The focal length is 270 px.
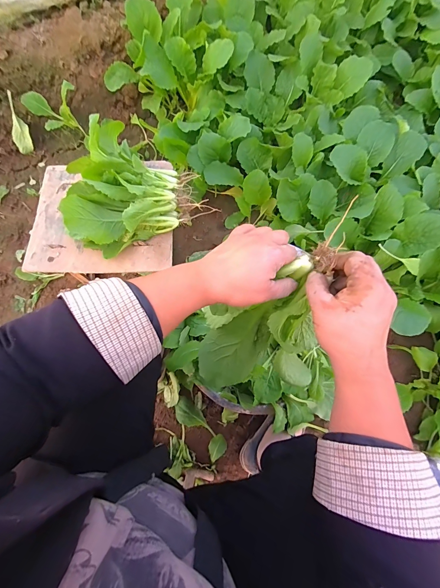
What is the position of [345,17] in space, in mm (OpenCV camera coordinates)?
(404, -894, 896)

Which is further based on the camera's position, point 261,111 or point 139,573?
point 261,111

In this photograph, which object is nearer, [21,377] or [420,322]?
[21,377]

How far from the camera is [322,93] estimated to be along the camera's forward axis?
877mm

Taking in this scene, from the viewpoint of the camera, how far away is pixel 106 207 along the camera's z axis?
539 millimetres

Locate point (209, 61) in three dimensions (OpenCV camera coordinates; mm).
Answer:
(-33, -677, 789)

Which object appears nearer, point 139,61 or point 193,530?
point 193,530

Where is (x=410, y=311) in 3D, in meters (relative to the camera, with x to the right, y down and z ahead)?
(0.423, 0.039, 0.629)

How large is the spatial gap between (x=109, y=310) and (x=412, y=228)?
2.341 ft

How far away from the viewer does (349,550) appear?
0.224m

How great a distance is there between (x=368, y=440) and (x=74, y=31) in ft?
4.148

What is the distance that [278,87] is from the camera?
0.867 m

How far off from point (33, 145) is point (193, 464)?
105.1 cm

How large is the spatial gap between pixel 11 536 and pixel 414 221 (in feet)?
2.670

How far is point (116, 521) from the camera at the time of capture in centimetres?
21.4

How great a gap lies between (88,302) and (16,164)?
0.914 meters

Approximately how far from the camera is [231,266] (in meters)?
0.274

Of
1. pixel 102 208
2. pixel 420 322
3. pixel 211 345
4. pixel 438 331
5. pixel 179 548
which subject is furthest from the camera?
pixel 438 331

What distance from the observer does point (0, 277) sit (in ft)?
2.483

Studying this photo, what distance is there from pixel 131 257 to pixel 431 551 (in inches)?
22.82

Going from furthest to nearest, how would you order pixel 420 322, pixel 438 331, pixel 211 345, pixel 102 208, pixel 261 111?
pixel 261 111 → pixel 438 331 → pixel 420 322 → pixel 102 208 → pixel 211 345

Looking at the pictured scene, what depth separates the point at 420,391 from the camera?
0.702 meters

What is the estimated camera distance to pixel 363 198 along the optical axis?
2.446 feet
